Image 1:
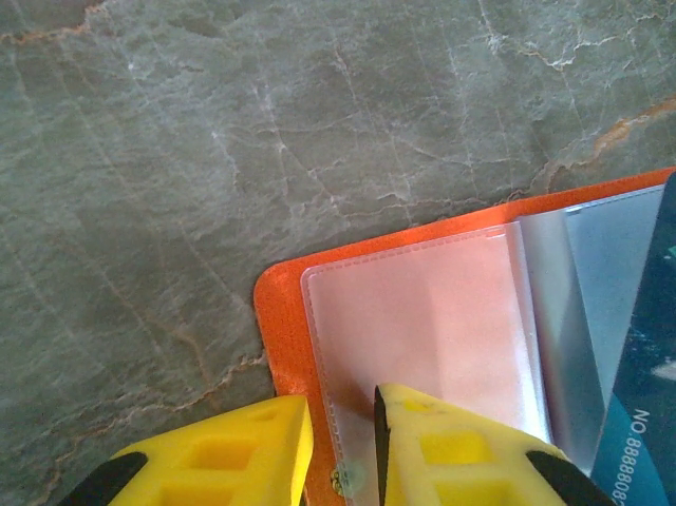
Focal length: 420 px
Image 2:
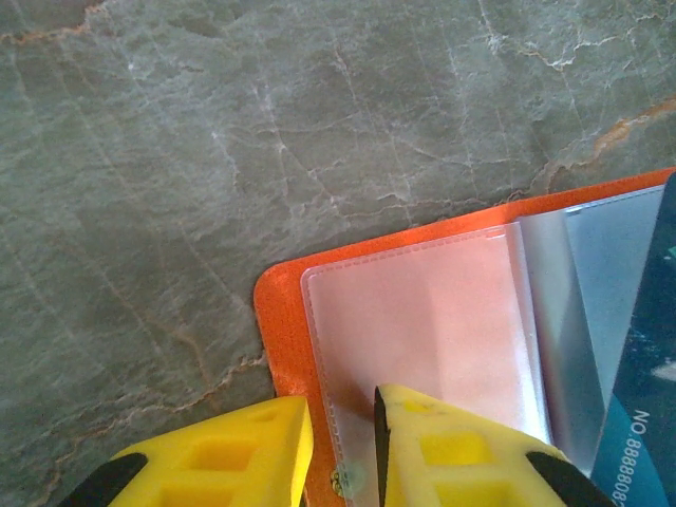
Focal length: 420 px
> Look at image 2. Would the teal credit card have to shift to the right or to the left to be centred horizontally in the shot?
Left
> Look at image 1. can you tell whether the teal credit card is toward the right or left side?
Right
